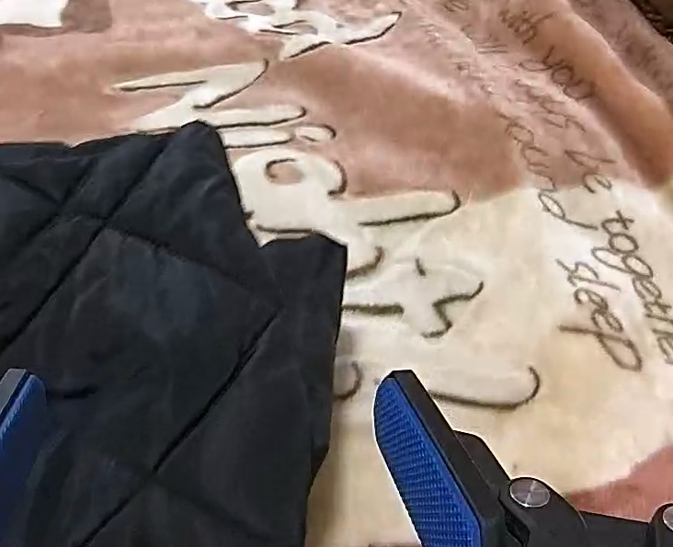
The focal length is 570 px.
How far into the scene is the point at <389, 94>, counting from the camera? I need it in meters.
Estimated at 0.478 meters.
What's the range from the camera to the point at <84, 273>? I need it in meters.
Its depth is about 0.212 meters.
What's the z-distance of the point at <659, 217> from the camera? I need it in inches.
16.8 inches.
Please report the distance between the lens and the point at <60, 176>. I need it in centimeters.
The camera is 23.4 centimeters from the point at <60, 176>.
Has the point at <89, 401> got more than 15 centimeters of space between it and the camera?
Yes
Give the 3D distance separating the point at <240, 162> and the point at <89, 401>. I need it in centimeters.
27.6 centimeters or so.
